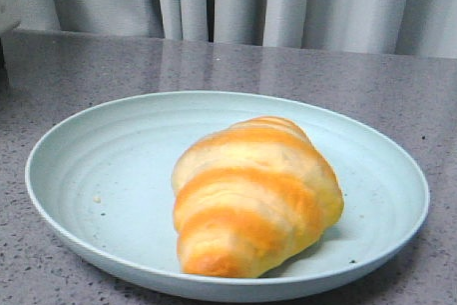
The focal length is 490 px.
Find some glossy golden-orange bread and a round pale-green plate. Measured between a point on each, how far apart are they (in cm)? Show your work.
Glossy golden-orange bread: at (254, 197), depth ≈ 20.4 cm
Round pale-green plate: at (92, 177), depth ≈ 27.0 cm
Offset across the image ≈ 9.0 cm
Depth offset = 27.0 - 20.4 = 6.6 cm
Distance = √(offset across the image² + depth offset²) = √(9.0² + 6.6²) = 11.2 cm
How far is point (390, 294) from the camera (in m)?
0.219
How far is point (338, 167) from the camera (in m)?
0.306
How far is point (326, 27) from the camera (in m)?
0.575
